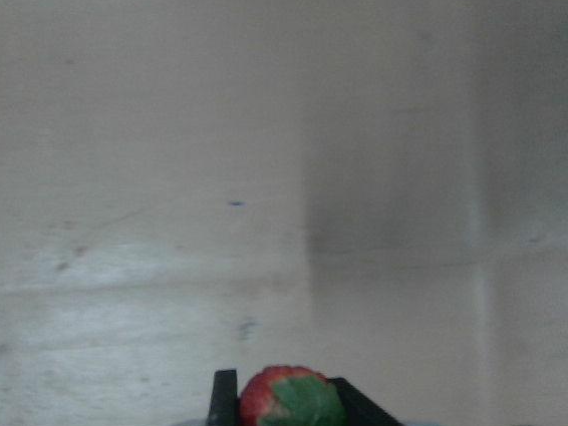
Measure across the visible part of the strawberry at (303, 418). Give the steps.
Physical size ≈ 2.9 cm
Opposite edges: (240, 418), (345, 418)
Size in the image = 345 - 240 = 105 px
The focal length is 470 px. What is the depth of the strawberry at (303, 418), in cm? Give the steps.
Depth = focal length * physical size / size in the image = 470 * 2.9 / 105 = 13.0 cm
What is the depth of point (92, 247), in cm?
23.1
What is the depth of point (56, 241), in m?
0.232
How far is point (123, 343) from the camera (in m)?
0.235
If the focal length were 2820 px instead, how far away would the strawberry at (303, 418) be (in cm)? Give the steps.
Depth = focal length * physical size / size in the image = 2820 * 2.9 / 105 = 77.9 cm
